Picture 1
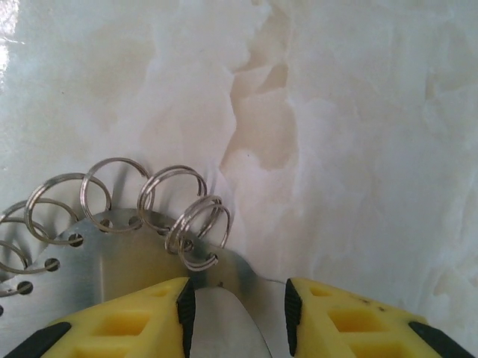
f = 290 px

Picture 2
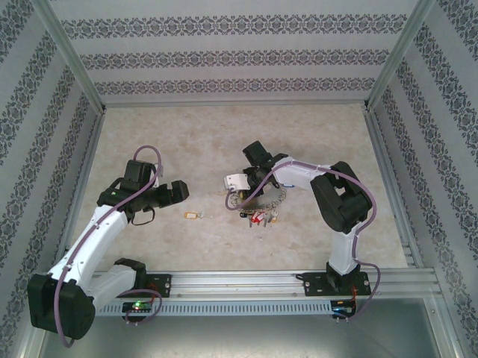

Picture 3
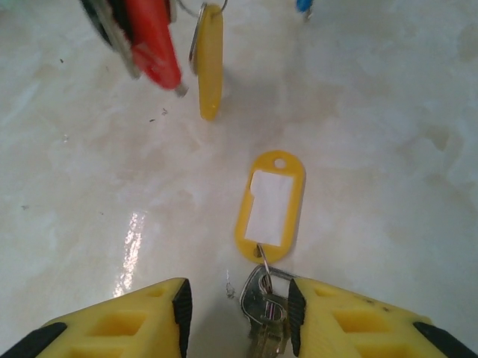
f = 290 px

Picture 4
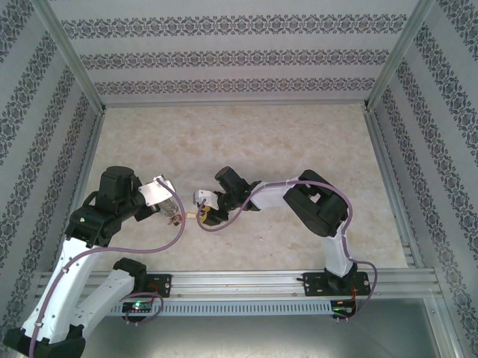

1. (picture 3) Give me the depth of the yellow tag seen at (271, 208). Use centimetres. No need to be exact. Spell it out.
twelve centimetres
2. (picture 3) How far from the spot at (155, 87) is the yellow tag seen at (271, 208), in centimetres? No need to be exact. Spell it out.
nine centimetres
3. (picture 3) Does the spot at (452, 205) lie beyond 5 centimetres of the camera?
yes
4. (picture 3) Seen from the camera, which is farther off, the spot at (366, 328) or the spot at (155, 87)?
the spot at (155, 87)
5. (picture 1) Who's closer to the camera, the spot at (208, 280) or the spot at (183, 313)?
the spot at (183, 313)
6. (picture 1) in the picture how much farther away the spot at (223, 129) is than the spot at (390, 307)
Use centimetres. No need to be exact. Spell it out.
three centimetres
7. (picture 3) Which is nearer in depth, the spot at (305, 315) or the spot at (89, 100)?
the spot at (305, 315)
